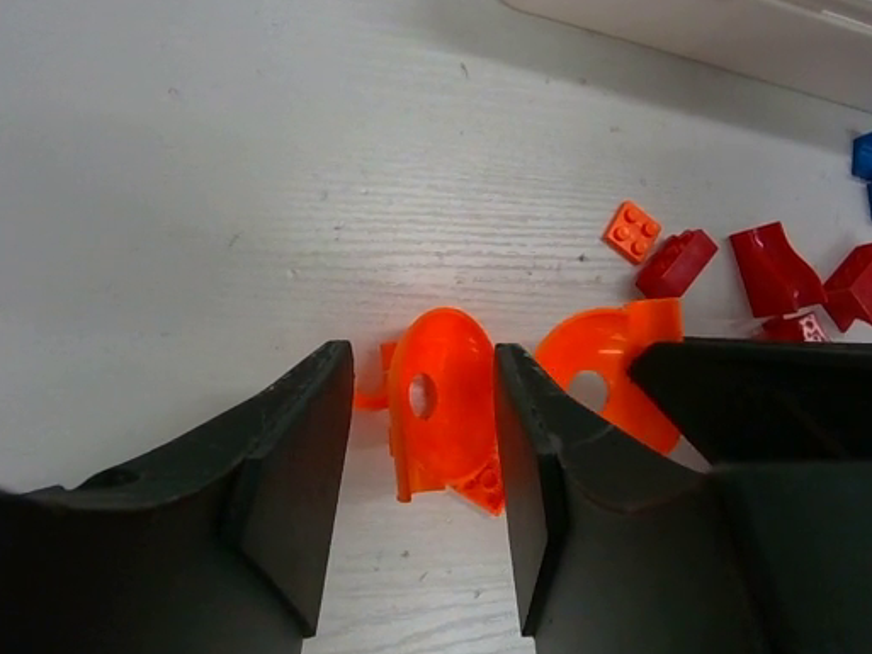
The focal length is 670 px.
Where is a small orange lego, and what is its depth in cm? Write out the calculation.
Pixel: (633, 231)
Edges: (612, 218), (652, 247)
Span in the image = sqrt((652 - 612)^2 + (247 - 218)^2) = 49 px
Physical span ≈ 1.7 cm
Depth = focal length * physical span / span in the image = 670 * 1.7 / 49 = 23.2 cm
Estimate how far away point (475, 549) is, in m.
0.197
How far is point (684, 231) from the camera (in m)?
0.222
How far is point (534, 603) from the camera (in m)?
0.093
